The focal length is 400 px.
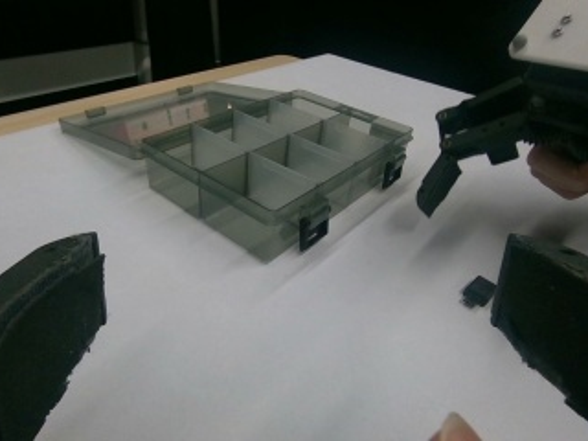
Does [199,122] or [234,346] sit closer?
[234,346]

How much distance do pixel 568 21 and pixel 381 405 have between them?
0.205m

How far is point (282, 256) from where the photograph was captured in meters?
0.266

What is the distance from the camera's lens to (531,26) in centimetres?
21.2

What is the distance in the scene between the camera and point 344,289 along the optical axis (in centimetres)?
24.9

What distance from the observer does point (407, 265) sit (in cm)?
27.6

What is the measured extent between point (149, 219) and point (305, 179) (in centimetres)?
11.4

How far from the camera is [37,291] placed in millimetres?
63

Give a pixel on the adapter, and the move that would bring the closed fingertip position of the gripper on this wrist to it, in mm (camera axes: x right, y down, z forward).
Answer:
(474,289), offset (110, 35, 140)

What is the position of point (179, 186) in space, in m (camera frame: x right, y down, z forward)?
(-0.083, -0.025, 0.283)

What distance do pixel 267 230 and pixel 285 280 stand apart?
0.033m

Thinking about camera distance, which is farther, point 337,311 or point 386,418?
point 337,311

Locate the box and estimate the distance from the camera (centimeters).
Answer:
[269,175], 28.3 centimeters

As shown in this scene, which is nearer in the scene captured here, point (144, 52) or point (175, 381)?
point (175, 381)

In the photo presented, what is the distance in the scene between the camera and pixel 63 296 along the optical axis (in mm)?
70

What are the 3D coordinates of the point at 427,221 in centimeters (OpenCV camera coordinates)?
(10.3, 0.1, 32.0)

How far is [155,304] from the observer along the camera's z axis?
219 mm

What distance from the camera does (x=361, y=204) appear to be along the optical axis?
328 millimetres

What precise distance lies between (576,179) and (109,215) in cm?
32.1
